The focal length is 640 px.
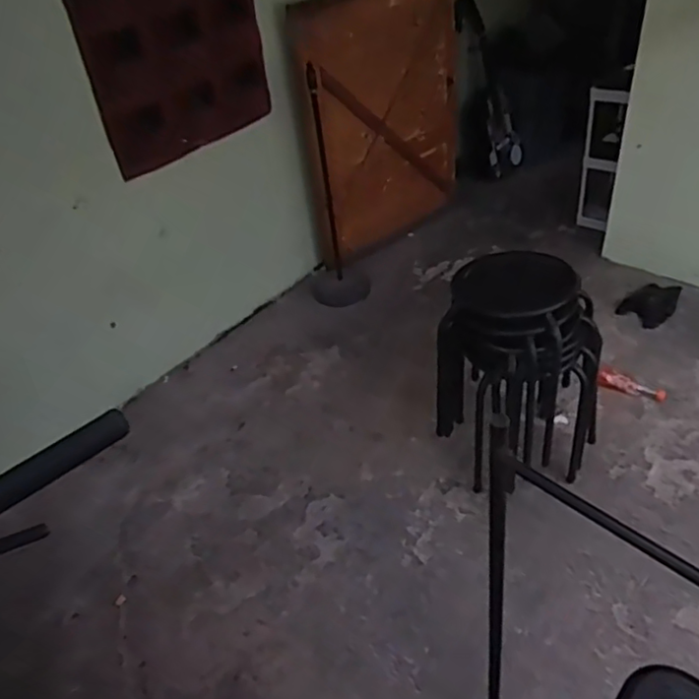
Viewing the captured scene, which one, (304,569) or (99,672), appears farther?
(304,569)

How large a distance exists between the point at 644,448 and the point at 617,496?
0.192m

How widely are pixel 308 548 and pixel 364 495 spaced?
8.11 inches

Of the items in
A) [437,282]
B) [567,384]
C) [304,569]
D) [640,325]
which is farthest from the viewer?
[437,282]

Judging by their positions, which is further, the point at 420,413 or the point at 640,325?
the point at 640,325

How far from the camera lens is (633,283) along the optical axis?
8.247 feet

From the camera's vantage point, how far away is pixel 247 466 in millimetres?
2039

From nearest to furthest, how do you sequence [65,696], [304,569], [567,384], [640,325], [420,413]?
1. [65,696]
2. [304,569]
3. [567,384]
4. [420,413]
5. [640,325]

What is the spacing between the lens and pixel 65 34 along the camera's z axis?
203.3cm

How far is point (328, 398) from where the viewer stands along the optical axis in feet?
7.220

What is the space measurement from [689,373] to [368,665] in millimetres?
1407

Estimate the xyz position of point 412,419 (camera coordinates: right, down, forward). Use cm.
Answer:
(20.1, 22.6, 204.8)

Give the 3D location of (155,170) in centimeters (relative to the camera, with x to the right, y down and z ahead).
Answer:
(-59.6, -54.8, 195.8)

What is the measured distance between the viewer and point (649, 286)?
2403mm

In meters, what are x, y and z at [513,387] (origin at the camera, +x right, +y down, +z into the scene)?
(0.383, 0.089, 1.491)

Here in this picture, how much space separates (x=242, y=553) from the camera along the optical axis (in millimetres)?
1679

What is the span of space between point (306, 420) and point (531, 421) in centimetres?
83.5

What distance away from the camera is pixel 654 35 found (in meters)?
2.084

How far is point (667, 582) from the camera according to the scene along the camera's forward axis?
1.521m

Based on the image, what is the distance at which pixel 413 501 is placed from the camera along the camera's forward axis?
1776 millimetres

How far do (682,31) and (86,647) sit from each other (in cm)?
245.3

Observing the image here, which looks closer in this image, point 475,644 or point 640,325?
point 475,644

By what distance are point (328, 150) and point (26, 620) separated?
1853 millimetres
